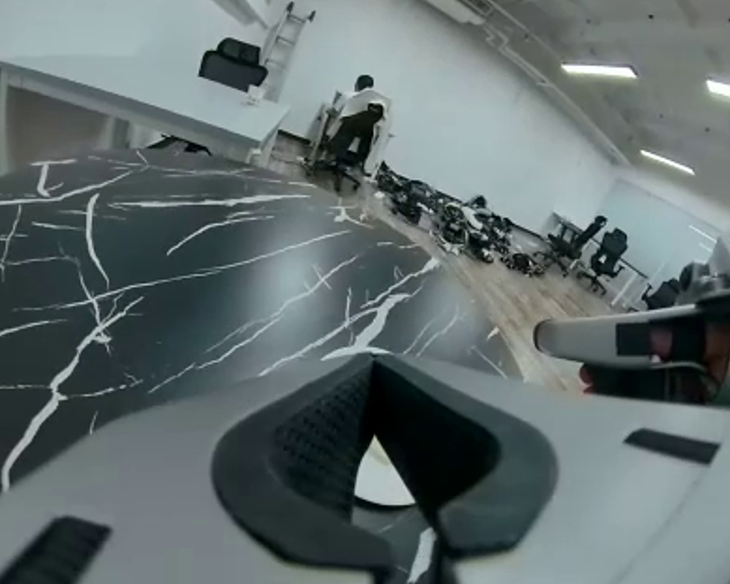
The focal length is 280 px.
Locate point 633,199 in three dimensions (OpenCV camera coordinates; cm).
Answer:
(545.1, -151.3, 422.1)

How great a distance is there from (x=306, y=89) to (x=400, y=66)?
57.34 inches

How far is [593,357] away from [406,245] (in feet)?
1.597

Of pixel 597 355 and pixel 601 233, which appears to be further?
pixel 601 233

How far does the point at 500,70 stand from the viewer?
3390mm

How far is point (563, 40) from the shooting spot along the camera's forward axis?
9.312 feet

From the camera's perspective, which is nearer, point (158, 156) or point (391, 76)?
point (158, 156)

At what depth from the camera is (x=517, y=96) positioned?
366.5 centimetres

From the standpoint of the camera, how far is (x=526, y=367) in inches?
68.53

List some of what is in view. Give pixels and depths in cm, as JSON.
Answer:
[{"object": "plate", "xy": [378, 470], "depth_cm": 22.2}]

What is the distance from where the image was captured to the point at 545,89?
3562mm

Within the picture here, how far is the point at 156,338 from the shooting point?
0.220 meters

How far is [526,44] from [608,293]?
14.789ft

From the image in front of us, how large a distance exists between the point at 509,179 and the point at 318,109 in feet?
11.804

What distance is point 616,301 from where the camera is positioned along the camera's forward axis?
13.078 ft

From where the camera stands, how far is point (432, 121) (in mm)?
3825

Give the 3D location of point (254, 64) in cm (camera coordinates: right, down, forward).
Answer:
(-83.3, -158.3, 154.1)

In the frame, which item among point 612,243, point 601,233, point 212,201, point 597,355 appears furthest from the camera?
point 601,233
